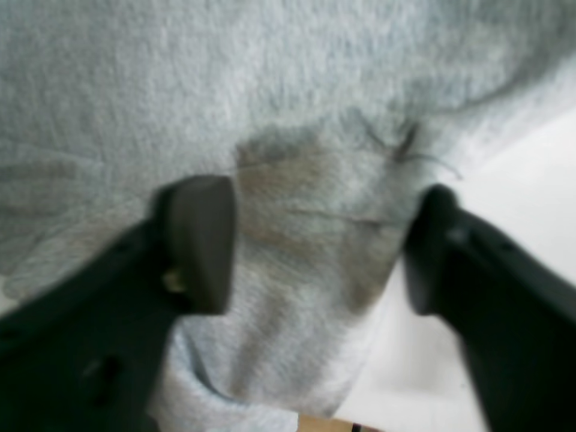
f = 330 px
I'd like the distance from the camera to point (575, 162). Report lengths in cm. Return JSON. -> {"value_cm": 10.1}
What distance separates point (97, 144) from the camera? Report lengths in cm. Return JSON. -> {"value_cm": 13.2}
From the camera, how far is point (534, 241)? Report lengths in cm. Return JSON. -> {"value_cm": 10.8}
